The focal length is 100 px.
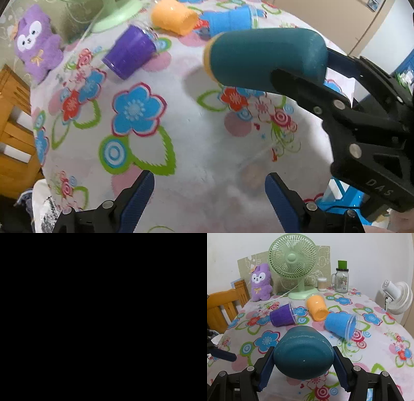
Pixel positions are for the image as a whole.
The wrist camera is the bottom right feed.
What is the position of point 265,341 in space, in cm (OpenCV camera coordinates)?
(-13.1, 7.1, 27.7)

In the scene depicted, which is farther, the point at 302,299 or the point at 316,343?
the point at 302,299

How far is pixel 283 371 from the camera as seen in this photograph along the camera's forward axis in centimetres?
9.5

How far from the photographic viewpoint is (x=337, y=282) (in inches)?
21.35

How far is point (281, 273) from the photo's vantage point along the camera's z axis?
422mm

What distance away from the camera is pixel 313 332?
4.21 inches

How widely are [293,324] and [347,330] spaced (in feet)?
0.593

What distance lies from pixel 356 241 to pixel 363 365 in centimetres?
74.4

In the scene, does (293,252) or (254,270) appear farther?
(254,270)

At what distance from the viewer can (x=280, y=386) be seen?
16.5 cm

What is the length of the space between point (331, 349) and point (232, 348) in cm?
31.1

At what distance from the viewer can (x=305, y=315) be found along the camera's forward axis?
0.382 m

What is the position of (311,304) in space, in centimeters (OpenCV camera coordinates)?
(0.4, -4.1, 34.2)

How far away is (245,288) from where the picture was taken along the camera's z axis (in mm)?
552

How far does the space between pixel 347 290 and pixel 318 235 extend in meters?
0.389

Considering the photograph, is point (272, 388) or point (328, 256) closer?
point (272, 388)

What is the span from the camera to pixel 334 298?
1.673ft

